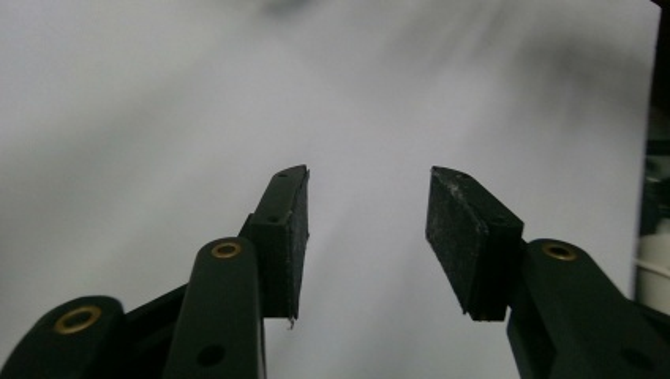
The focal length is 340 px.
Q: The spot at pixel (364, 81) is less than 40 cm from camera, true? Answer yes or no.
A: Yes
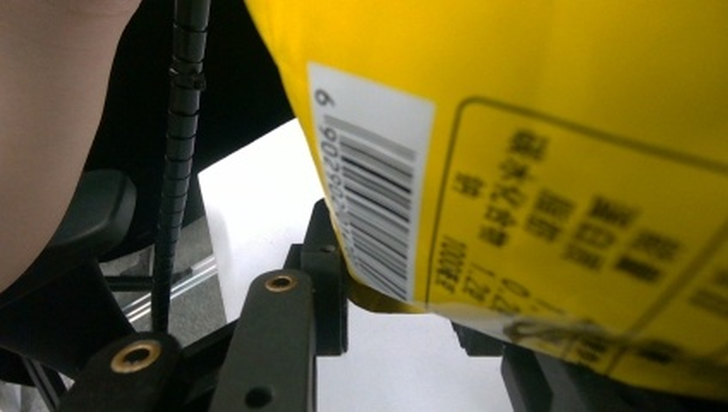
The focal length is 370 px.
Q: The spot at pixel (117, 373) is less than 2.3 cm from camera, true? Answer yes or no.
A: No
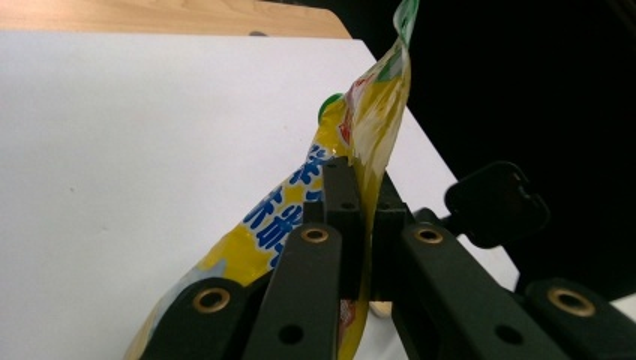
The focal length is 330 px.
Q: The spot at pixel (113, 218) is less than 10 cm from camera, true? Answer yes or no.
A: No
